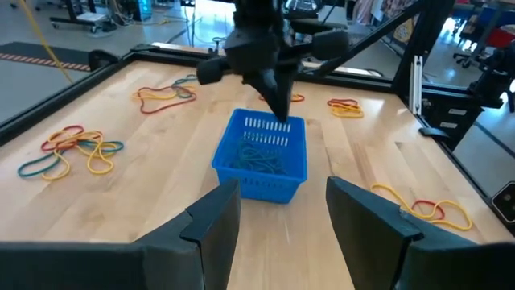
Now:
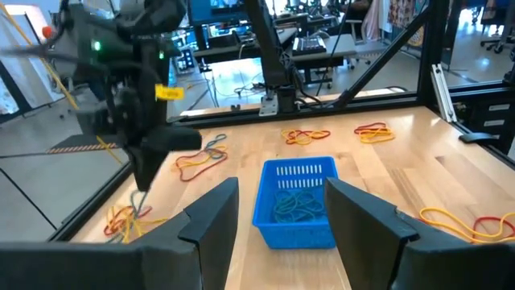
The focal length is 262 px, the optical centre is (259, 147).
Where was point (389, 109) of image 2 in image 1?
[364, 90]
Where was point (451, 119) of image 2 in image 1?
[416, 112]
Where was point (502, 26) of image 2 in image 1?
[475, 44]
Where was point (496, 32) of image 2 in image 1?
[469, 48]
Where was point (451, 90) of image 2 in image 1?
[423, 85]
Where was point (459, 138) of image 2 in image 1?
[419, 130]
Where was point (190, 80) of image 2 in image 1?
[167, 15]
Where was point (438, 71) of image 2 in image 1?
[418, 63]
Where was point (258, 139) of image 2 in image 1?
[231, 89]
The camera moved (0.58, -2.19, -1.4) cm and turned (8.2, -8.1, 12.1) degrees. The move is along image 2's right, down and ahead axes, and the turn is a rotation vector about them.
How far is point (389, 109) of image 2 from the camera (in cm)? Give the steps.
Match in image 1: (364, 90)
Lens distortion: small
With the camera's turn undone = (364, 90) rotated by (-8.2, 8.1, -12.1) degrees = (395, 100)
Disparity in y = 100 − 109 = -9 px, too small to triangulate
Estimated depth ≈ 68.8 cm
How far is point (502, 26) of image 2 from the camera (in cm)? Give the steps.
Match in image 1: (475, 44)
Lens distortion: small
With the camera's turn undone = (475, 44) rotated by (-8.2, 8.1, -12.1) degrees = (503, 26)
Disparity in x = 503 − 502 = 1 px, too small to triangulate
Estimated depth ≈ 360.9 cm
